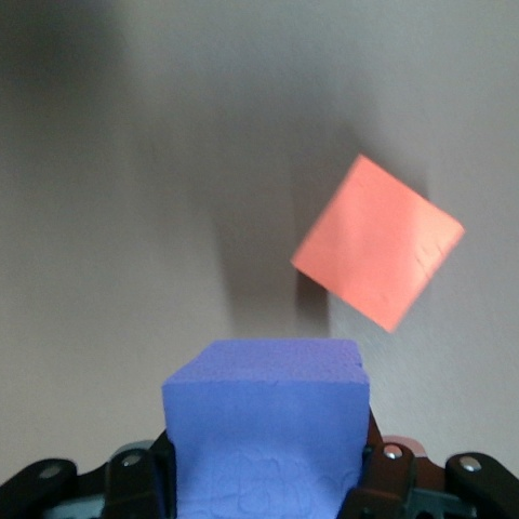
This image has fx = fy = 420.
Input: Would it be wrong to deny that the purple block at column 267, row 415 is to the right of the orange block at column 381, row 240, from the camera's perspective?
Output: No
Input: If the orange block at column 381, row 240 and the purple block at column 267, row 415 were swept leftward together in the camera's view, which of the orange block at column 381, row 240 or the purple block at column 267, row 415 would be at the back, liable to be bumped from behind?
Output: The orange block
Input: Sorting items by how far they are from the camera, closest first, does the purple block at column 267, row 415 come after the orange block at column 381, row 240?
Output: No
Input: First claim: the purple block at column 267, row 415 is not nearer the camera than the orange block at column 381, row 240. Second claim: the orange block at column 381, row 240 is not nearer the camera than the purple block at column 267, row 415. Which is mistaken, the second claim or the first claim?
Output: The first claim
